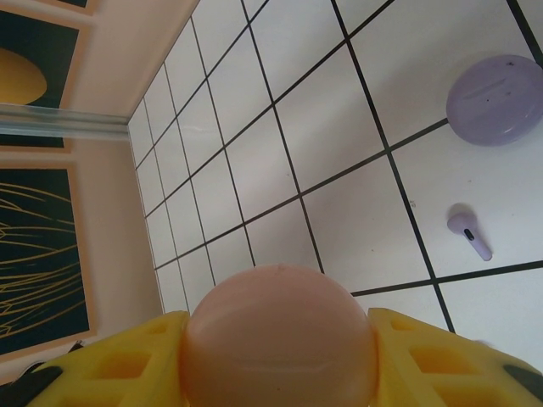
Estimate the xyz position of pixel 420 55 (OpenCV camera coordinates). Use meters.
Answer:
(0.103, -0.104, 0.229)

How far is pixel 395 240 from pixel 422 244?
2.1 centimetres

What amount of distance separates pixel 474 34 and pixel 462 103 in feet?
0.158

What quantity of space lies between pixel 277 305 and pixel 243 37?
0.365 metres

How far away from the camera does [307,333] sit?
0.077 meters

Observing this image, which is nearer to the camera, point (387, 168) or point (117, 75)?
point (387, 168)

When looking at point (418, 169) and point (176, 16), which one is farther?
point (176, 16)

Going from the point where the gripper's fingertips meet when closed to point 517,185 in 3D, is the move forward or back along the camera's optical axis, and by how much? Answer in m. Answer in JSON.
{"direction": "forward", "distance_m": 0.099}

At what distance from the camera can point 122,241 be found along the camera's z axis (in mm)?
664

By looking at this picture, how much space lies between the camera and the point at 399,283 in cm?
25.3

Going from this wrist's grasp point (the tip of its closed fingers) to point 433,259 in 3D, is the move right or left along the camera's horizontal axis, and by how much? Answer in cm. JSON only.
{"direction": "right", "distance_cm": 11.1}

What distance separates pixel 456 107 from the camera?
197 millimetres

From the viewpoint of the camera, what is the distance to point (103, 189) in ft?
2.215

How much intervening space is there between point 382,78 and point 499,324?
7.28 inches

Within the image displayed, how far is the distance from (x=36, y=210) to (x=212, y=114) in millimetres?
402

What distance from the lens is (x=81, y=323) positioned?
0.583 meters

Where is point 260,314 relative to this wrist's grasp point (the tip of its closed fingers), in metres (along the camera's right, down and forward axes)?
(-0.005, -0.009, -0.014)

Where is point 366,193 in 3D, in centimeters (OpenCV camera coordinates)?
(7.6, -1.1, 27.0)

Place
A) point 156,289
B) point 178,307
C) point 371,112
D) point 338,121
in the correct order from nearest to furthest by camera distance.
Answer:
point 371,112, point 338,121, point 178,307, point 156,289

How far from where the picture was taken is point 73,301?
1.923ft

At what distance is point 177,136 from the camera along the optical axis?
51.3 cm

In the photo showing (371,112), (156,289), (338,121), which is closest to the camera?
(371,112)

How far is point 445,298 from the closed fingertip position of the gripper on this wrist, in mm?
181

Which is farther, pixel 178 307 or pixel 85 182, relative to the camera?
pixel 85 182

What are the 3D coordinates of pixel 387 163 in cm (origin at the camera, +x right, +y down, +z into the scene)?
(8.8, -3.3, 25.4)

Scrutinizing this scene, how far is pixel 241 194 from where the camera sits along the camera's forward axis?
39.9cm

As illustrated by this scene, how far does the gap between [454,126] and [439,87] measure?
0.037 m
